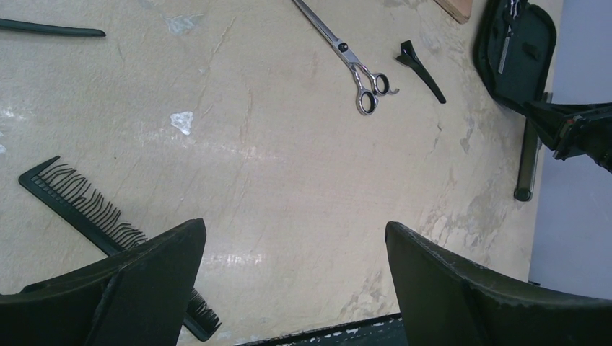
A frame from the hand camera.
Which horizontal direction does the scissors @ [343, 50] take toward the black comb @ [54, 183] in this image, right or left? Left.
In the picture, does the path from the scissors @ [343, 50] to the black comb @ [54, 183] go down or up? Down.
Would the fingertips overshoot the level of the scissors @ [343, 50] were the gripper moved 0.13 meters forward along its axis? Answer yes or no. No.
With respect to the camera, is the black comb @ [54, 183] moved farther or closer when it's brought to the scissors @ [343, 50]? Farther.
